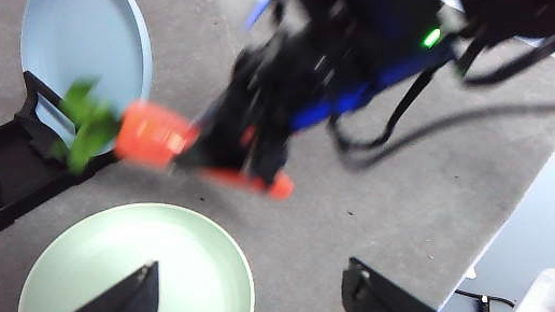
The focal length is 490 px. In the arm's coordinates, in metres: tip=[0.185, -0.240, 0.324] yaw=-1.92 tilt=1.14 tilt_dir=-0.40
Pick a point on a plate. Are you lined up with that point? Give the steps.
Plate: at (191, 289)
Where the gripper would land if it went straight down: below the image
Offset right in the image ≈ -0.029 m
Offset up in the image ≈ 0.179 m
Image right, in the arm's axes = (cos(yaw), sin(yaw)) = (cos(-1.92), sin(-1.92)) = (-0.342, -0.940)
Image up, in the arm's axes = (-sin(yaw), cos(yaw)) = (0.940, -0.342)
Move = offset right × image right + offset up × image up = -0.029 × (-0.342, -0.940) + 0.179 × (0.940, -0.342) = (0.178, -0.034) m
New position = tip + move = (0.185, -0.240) + (0.178, -0.034) = (0.363, -0.274) m
Length of the move = √(0.178² + (-0.034)²) = 0.181 m
Lined up (within 0.02 m)? 0.181 ≥ 0.02, so no
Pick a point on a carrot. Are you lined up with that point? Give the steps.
Carrot: at (175, 144)
Where the gripper would land if it went straight down: below the image
Offset right in the image ≈ -0.047 m
Offset up in the image ≈ 0.229 m
Image right, in the arm's axes = (cos(yaw), sin(yaw)) = (cos(-1.92), sin(-1.92)) = (-0.342, -0.940)
Image up, in the arm's axes = (-sin(yaw), cos(yaw)) = (0.940, -0.342)
Move = offset right × image right + offset up × image up = -0.047 × (-0.342, -0.940) + 0.229 × (0.940, -0.342) = (0.231, -0.034) m
New position = tip + move = (0.185, -0.240) + (0.231, -0.034) = (0.416, -0.274) m
Length of the move = √(0.231² + (-0.034)²) = 0.233 m
Lined up (within 0.02 m)? 0.233 ≥ 0.02, so no
